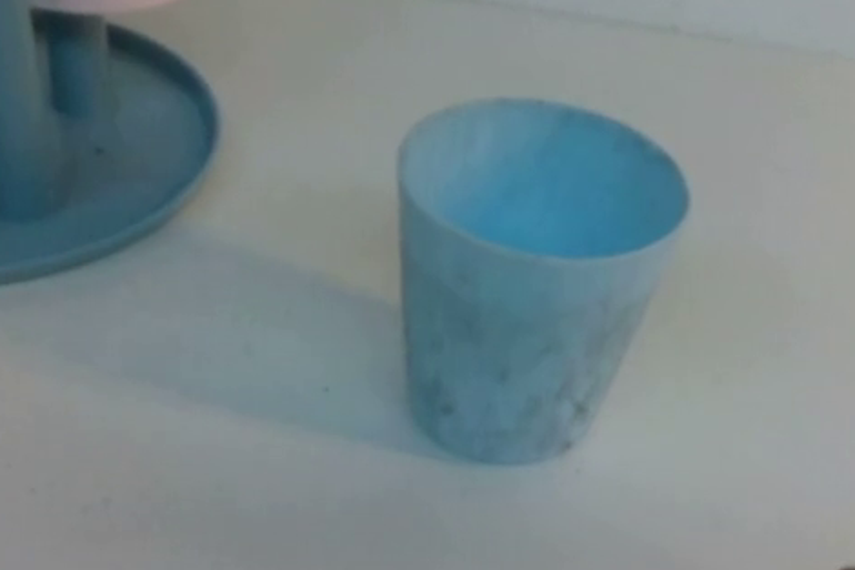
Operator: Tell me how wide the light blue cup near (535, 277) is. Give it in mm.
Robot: Around 69 millimetres.
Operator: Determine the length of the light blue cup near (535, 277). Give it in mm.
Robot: Around 107 millimetres.
